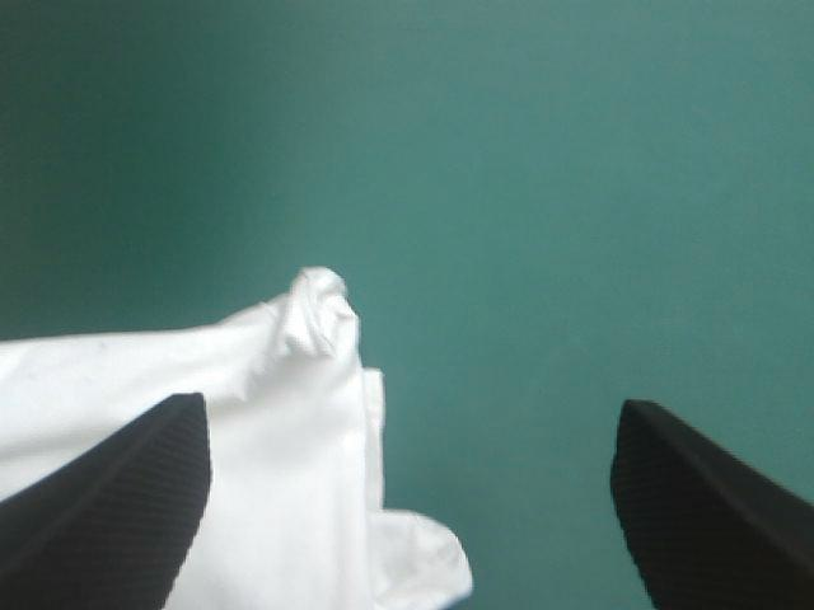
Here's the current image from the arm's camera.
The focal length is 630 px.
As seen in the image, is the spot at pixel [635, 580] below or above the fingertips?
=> below
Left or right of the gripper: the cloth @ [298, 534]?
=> left
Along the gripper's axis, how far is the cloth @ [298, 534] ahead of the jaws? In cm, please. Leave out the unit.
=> 10.0
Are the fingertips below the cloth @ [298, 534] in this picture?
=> no
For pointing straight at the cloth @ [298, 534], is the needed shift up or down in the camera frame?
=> down
